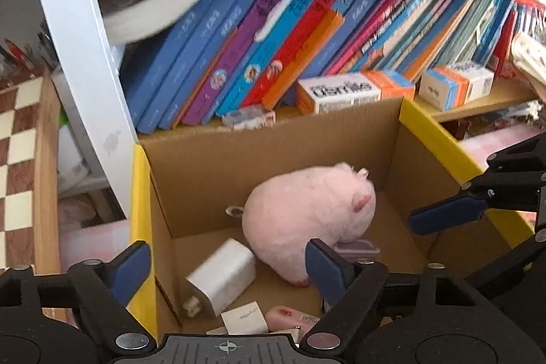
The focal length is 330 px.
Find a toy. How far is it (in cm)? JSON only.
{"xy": [326, 203], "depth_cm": 22.8}
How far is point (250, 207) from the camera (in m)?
0.253
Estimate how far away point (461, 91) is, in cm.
36.2
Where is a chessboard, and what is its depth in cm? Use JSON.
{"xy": [11, 122], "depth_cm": 26.2}
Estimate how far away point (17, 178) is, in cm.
23.8
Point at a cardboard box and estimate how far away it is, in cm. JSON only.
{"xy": [450, 86], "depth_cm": 34.9}
